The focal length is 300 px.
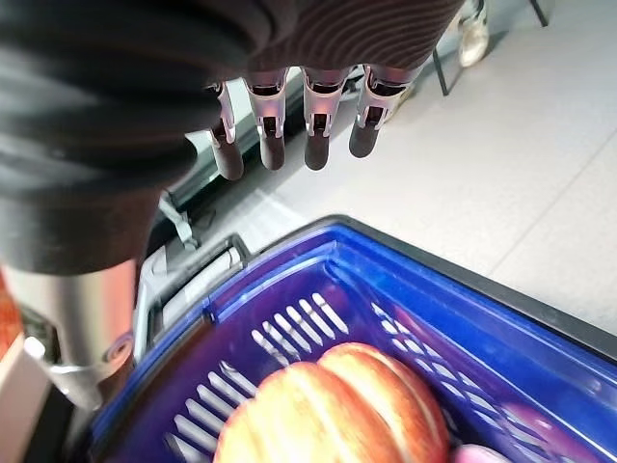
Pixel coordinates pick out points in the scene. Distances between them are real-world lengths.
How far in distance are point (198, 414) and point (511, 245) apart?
748mm

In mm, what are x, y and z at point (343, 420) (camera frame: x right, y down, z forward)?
(36, 128, 222)

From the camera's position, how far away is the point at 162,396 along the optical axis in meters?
0.29

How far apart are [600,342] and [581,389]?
0.082ft

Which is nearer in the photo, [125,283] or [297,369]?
[125,283]

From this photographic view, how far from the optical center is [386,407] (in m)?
0.24

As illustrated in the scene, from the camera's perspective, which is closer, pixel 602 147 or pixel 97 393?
pixel 97 393

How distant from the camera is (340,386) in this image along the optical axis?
25.0 centimetres

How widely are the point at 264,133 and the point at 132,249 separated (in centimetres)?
11.1

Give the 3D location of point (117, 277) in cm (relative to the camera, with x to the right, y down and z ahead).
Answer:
(-3.6, 0.7, 6.3)

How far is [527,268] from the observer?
653mm

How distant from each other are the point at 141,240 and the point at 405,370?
296 mm

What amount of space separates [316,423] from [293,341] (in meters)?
0.12

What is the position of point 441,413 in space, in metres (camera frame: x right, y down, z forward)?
(0.135, 0.155, 0.281)

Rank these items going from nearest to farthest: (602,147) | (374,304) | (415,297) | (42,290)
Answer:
(42,290)
(415,297)
(374,304)
(602,147)

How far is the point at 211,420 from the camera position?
0.32 metres

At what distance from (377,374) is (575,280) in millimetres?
560

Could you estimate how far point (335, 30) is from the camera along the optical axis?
6.9 centimetres

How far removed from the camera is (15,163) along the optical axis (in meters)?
0.04

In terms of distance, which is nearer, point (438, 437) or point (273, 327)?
point (438, 437)

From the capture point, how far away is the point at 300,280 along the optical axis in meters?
0.31

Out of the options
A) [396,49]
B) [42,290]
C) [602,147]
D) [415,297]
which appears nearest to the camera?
[42,290]

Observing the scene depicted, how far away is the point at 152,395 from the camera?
289 mm
